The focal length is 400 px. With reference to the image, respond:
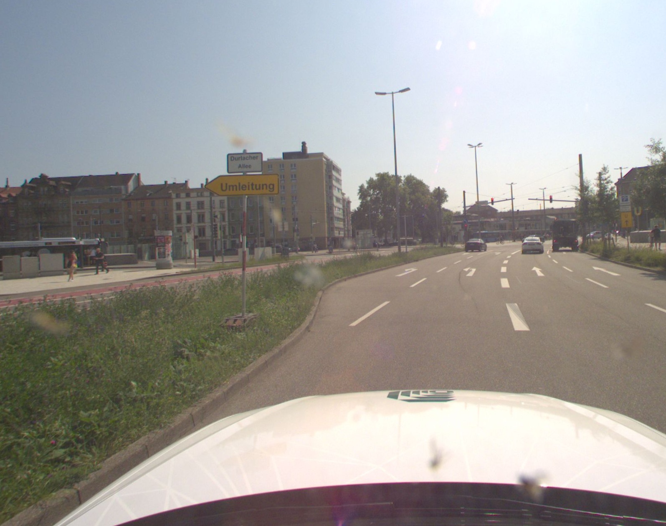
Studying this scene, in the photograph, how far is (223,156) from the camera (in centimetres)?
684

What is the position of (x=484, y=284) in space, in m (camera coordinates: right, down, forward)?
(5.12, 0.72, 12.92)

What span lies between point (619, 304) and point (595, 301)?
1.65 feet

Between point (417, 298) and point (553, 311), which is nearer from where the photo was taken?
point (553, 311)

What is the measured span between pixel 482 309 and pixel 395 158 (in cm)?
2170

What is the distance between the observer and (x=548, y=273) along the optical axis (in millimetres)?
15221

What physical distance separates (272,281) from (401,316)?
19.5ft

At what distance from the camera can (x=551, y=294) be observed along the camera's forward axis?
1003 centimetres

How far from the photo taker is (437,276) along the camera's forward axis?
1624 centimetres

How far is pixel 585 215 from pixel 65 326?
3908cm

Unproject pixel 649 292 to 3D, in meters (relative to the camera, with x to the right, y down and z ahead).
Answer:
(8.43, 0.81, 9.43)

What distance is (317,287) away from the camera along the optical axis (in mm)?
11931

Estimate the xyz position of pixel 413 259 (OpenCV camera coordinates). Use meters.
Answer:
(5.53, -0.21, 26.64)

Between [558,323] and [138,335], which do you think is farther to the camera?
[558,323]

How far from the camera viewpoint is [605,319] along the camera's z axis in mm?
6568

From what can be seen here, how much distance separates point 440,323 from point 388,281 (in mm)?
7538

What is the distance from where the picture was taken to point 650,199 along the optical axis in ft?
47.1

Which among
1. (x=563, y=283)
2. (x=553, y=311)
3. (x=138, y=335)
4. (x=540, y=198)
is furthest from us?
(x=540, y=198)

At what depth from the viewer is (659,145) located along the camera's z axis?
14.3 meters

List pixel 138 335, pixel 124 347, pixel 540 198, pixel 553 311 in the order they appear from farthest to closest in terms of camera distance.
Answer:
pixel 540 198 > pixel 553 311 > pixel 138 335 > pixel 124 347

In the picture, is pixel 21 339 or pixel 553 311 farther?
pixel 553 311

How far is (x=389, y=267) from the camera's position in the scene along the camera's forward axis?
21724mm

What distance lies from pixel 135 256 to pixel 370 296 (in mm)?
51668
